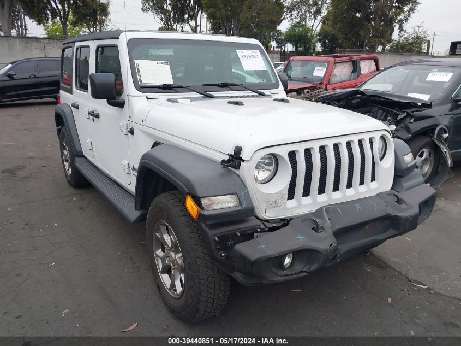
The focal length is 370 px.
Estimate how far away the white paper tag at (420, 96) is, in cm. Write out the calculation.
Edges: (406, 95), (430, 97)
Real size ≈ 35.1 cm
Size in pixels = √((430 - 406)² + (97 - 95)²) = 24 px
Distance from the camera = focal length × real size / size in pixels = 370 × 35.1 / 24 = 541.1 cm
